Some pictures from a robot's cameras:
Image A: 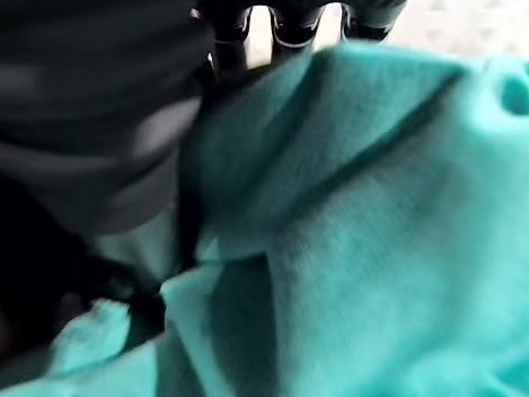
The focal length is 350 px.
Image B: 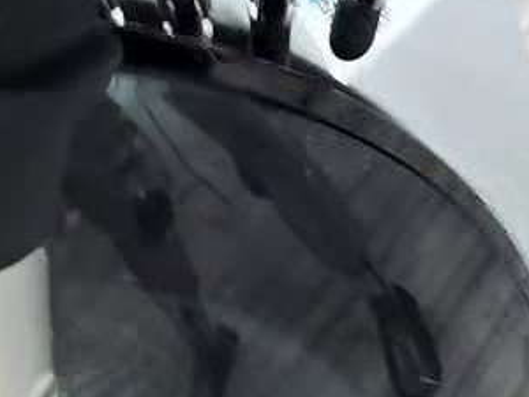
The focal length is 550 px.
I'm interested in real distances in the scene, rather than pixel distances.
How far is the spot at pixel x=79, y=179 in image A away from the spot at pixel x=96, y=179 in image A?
Just about 0.3 cm.
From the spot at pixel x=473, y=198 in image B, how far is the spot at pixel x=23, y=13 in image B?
Estimated: 16.2 cm.
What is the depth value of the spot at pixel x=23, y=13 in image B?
It's roughly 5.4 cm from the lens.
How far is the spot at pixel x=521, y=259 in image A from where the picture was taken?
It's roughly 8.2 cm from the lens.
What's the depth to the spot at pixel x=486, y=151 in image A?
About 8.3 cm.
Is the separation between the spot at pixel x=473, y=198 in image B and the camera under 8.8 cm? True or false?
false
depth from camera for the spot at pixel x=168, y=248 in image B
The spot at pixel x=168, y=248 in image B sits about 17.2 cm away.
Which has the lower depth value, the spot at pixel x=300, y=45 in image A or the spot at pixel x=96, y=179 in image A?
Going with the spot at pixel x=96, y=179 in image A.
